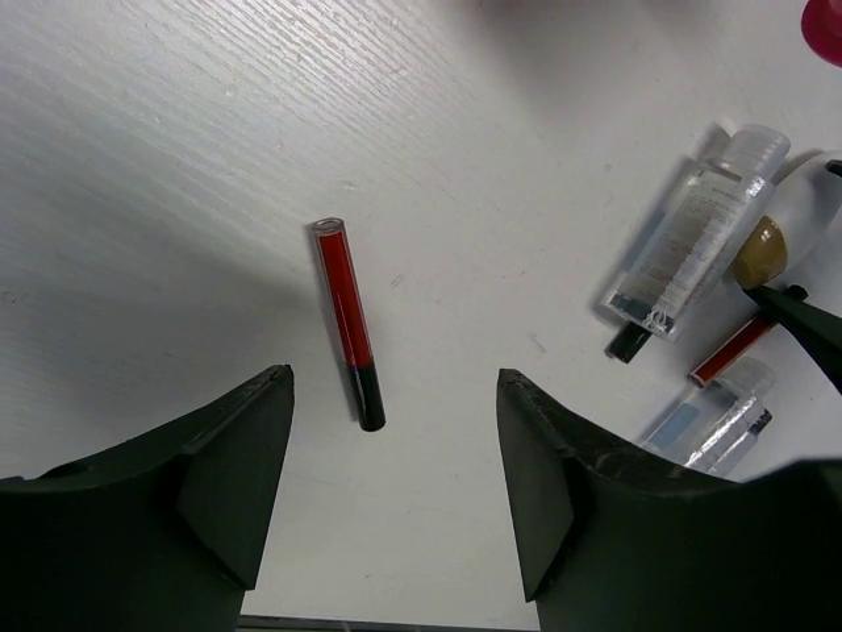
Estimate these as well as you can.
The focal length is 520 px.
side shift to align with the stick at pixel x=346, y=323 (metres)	left: 0.023
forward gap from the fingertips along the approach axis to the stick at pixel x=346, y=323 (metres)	0.057
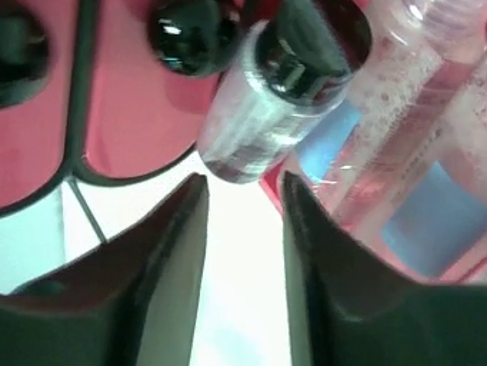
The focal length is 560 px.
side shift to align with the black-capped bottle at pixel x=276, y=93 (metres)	right: 0.008
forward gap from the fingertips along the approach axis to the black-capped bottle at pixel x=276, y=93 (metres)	0.027
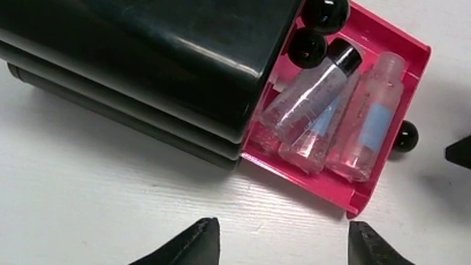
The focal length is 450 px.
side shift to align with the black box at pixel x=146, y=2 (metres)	left: 0.075
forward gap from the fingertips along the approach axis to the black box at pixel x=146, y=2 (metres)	0.139
